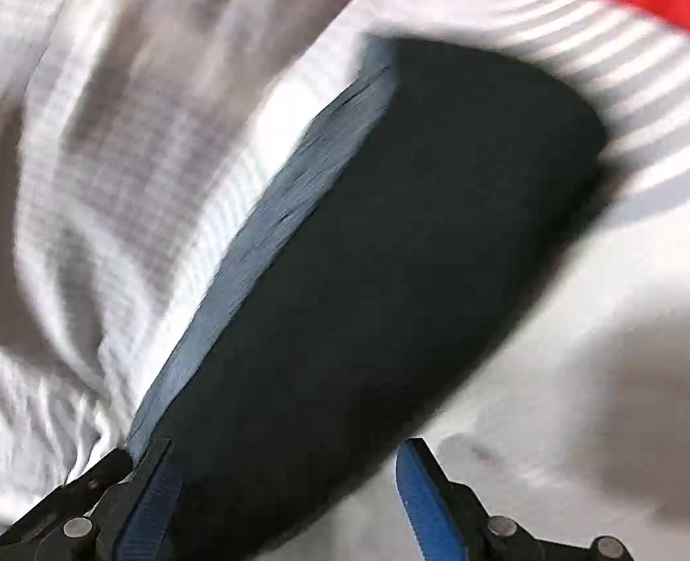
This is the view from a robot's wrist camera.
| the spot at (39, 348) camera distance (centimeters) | 37.1 |
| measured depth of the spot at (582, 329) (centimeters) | 10.3 |
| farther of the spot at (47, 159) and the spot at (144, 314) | spot at (144, 314) |
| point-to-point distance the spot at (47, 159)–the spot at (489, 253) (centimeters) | 32.0 |
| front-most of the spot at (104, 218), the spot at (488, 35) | spot at (488, 35) |
